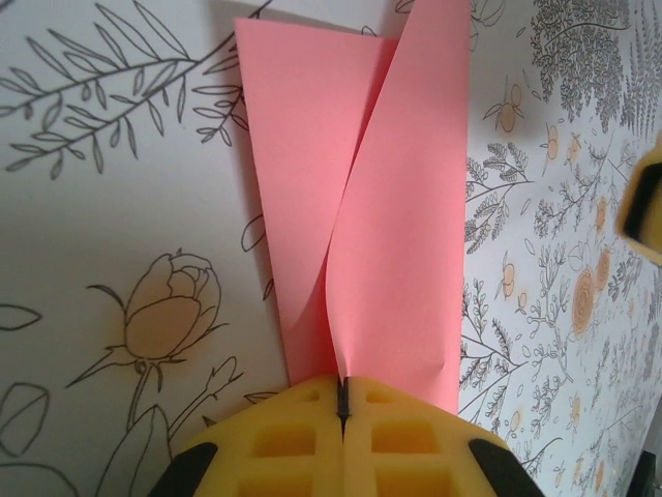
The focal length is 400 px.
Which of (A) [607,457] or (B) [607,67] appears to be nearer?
(B) [607,67]

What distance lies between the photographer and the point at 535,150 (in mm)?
168

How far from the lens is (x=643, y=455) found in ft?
1.40

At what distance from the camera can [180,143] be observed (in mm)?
68

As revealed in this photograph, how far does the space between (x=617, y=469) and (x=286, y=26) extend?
1.420 ft

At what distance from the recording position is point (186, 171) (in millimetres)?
69

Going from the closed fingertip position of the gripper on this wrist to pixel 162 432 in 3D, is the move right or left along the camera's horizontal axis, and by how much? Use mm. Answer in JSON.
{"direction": "left", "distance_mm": 32}

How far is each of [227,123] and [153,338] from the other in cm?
4.0

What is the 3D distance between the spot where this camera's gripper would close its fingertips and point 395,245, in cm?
3.8

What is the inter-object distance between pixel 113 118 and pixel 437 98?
0.08m

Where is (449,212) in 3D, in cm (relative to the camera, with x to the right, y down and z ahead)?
(3.2, -1.0, 11.3)

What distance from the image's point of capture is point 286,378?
87 millimetres

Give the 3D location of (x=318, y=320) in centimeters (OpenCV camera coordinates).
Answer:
(-0.4, 1.6, 8.9)

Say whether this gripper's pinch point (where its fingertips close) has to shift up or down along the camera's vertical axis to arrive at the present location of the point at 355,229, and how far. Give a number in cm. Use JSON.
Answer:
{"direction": "up", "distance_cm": 3.9}

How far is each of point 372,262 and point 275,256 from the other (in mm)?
26

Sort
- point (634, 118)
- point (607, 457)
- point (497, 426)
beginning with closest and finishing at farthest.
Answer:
point (497, 426), point (634, 118), point (607, 457)

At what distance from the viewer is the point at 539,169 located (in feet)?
0.57

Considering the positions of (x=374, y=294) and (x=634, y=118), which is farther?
(x=634, y=118)

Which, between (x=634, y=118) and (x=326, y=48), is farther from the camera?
(x=634, y=118)

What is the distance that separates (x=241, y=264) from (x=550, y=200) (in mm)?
162

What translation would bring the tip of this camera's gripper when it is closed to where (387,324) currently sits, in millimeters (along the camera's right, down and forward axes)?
(12, -15, 9)

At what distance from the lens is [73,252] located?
0.06 metres

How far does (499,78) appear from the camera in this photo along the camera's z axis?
5.58 inches

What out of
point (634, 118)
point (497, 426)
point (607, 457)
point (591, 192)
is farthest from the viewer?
point (607, 457)

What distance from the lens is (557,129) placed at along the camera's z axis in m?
0.18

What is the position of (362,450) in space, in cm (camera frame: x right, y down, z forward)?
(0.4, 3.1, 6.1)

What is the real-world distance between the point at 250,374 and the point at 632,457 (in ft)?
1.55
